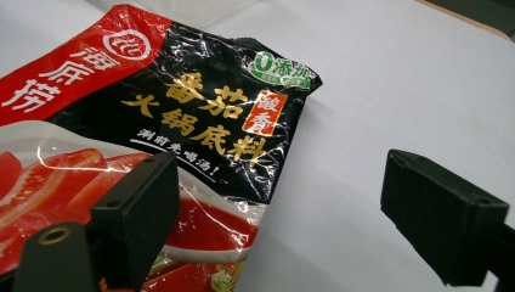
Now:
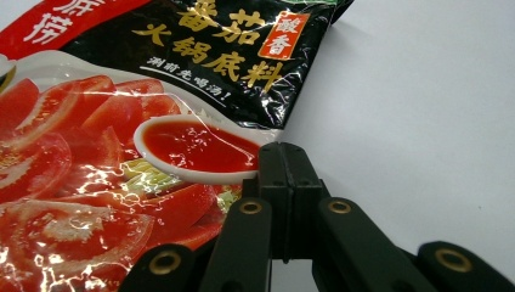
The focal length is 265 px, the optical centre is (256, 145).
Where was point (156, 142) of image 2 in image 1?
hidden
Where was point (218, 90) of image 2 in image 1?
[206, 165]
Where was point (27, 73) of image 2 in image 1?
[7, 145]
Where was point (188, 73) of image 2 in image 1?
[178, 147]
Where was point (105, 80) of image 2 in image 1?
[94, 154]
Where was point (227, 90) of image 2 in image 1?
[215, 164]
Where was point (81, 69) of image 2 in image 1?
[69, 142]
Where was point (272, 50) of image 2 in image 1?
[255, 125]
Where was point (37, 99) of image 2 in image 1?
[19, 175]
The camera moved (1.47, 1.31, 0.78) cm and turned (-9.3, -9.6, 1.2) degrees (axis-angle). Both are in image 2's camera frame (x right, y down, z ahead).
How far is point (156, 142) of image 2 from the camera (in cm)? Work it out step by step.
In image 1: hidden, so can't triangulate
Depth by eye ≈ 9.9 cm
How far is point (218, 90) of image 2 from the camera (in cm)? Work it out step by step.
In image 1: (206, 165)
Lens distortion: small
With the camera's turn undone = (206, 165) rotated by (9.3, 9.6, -1.2) degrees = (251, 122)
Parallax in x = 251 - 218 = 33 px
Pixels from centre = 251 - 256 = -5 px
Depth = (focal length · move right - pixels from centre · move ahead) / parallax = (265 · 1.47 - (-5) · 0.78) / 33 = (389.55 - (-3.9)) / 33 = 393.45 / 33 = 11.9 cm
